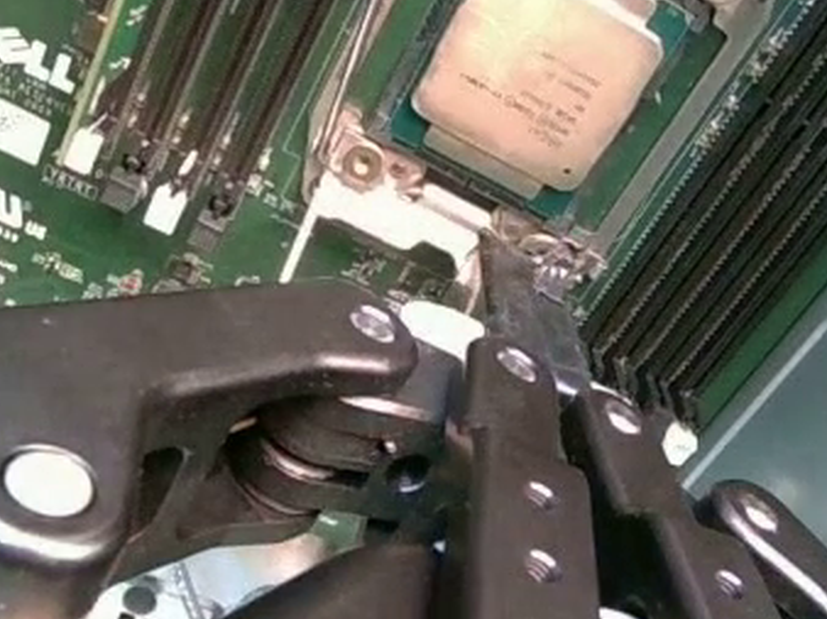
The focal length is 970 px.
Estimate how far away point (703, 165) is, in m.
0.218
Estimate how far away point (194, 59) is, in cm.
20.4
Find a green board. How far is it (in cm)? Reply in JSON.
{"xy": [18, 150], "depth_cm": 21.9}
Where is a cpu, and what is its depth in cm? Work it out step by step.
Location: (539, 69)
Opposite edges: (452, 15), (628, 122)
Size in the image = √((628 − 452)² + (122 − 15)²) = 206 px
Real size ≈ 4.3 cm
Distance = focal length × real size / size in the image = 970 × 4.3 / 206 = 20.2 cm
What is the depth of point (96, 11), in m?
0.202
